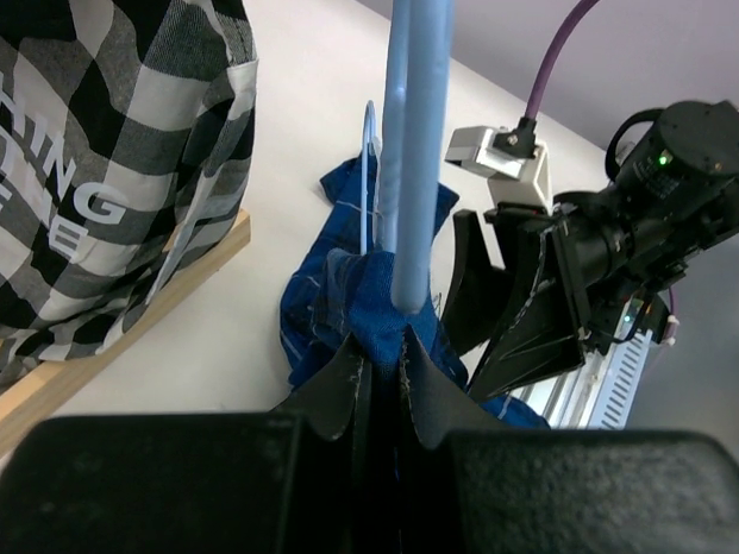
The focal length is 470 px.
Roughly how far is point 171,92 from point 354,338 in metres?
0.168

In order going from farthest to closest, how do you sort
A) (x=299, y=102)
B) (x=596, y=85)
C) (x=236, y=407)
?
(x=596, y=85) > (x=299, y=102) > (x=236, y=407)

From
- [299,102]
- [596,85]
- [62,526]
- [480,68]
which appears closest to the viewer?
[62,526]

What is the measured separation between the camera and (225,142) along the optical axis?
236mm

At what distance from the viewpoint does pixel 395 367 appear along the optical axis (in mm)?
106

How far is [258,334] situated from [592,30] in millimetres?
644

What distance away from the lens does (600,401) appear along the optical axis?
521mm

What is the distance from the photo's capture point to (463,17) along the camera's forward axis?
76.1 centimetres

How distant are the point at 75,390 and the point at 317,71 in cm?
52.5

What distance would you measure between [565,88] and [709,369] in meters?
0.475

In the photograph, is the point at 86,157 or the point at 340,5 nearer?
the point at 86,157

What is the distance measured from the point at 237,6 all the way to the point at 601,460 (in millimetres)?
214

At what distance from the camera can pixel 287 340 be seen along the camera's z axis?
472 millimetres

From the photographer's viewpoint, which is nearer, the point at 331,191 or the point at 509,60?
the point at 331,191

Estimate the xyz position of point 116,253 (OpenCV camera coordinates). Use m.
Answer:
(-0.171, -0.016, 0.316)

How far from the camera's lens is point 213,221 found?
33.3 centimetres

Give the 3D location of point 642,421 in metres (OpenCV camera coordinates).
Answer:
(0.312, 0.166, 0.522)

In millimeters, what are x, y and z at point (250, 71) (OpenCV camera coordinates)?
(-54, -94, 212)

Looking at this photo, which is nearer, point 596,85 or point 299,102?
point 299,102

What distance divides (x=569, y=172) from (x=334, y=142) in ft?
1.185

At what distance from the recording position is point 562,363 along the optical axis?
0.981 feet

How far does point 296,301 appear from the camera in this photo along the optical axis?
491 mm

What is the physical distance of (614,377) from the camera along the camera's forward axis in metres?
0.540
